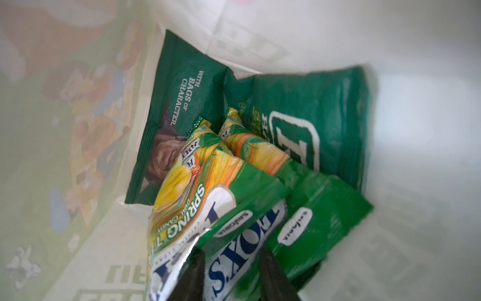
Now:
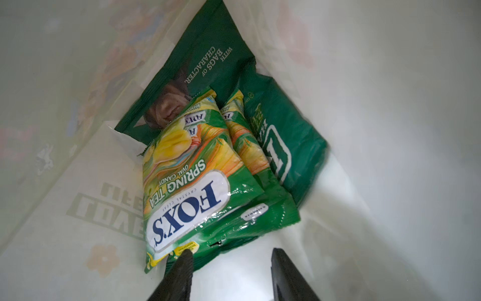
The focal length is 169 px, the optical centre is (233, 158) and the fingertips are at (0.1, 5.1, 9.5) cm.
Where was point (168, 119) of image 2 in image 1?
[168, 169]
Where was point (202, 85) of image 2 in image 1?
[189, 119]
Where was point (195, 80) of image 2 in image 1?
[180, 118]
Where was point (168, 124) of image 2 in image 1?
[168, 172]
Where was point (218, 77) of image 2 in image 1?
[201, 104]
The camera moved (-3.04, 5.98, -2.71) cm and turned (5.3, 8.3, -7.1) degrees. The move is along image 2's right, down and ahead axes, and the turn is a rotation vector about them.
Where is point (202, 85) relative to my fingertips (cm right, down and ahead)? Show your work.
Same point in image 1: (189, 119)
Lens distortion: small
Corrected for the turn = (189, 119) rotated by (-5.3, -8.3, 7.1) degrees = (167, 127)
Parallax in y = 127 − 85 = 42 px
Pixels from centre = 127 − 158 = -31 px
Depth = (focal length × move down − pixels from centre × move ahead) ÷ parallax = (169 × 5.98 − (-31) × (-2.71)) ÷ 42 = (1010.62 − 84.01) ÷ 42 = 926.61 ÷ 42 = 22.1 cm
Right of the camera ≈ -4.0 cm
Down from the camera ≈ -8.9 cm
From the fingertips = (right, down, depth) − fingertips = (-4.0, -8.9, 22.1) − (0.1, 5.1, 9.5) = (-4.1, -14.0, 12.6) cm
Would the fingertips close on that exact spot? no
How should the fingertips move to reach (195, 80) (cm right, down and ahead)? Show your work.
Same point in image 1: (180, 118)
Lens distortion: small
Corrected for the turn = (180, 118) rotated by (-5.3, -8.3, 7.1) degrees = (158, 124)
Parallax in y = 124 − 80 = 44 px
Pixels from centre = 124 − 158 = -34 px
Depth = (focal length × move down − pixels from centre × move ahead) ÷ parallax = (169 × 5.98 − (-34) × (-2.71)) ÷ 44 = (1010.62 − 92.14) ÷ 44 = 918.48 ÷ 44 = 20.9 cm
Right of the camera ≈ -4.8 cm
Down from the camera ≈ -9.1 cm
From the fingertips = (right, down, depth) − fingertips = (-4.8, -9.1, 20.9) − (0.1, 5.1, 9.5) = (-4.9, -14.2, 11.4) cm
Would the fingertips close on that exact spot? no
